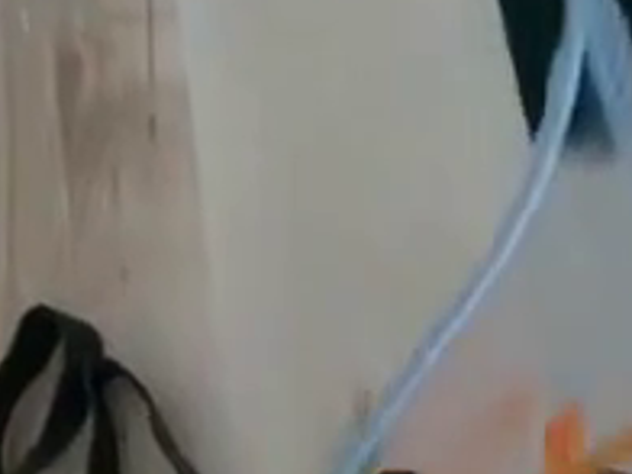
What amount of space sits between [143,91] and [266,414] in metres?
0.11

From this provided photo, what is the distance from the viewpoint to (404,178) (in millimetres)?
310

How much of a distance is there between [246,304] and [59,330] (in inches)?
2.11

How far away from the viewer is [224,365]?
0.30 metres

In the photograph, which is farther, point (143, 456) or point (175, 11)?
point (175, 11)

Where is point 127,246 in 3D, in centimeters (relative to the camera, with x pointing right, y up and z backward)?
(-5.7, -0.4, -32.5)

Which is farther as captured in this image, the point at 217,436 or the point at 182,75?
the point at 182,75

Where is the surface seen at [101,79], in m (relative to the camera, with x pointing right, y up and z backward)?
(-0.068, 0.050, -0.346)

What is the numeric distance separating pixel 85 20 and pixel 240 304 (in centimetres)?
11.3

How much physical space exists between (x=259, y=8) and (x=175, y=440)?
0.14 m

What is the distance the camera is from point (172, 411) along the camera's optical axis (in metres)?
0.30

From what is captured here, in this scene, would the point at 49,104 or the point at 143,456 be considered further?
the point at 49,104

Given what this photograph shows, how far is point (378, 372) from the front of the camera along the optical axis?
0.29 meters

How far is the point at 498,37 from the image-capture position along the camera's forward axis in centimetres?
31.7

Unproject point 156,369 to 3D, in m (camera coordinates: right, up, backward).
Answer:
(-0.047, -0.039, -0.310)

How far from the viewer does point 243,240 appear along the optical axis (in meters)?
0.32

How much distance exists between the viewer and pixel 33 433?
0.31 metres

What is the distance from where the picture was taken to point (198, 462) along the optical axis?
298mm

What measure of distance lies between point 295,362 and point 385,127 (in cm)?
7.6

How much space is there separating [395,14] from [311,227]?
0.237 ft

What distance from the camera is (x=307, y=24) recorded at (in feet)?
1.10
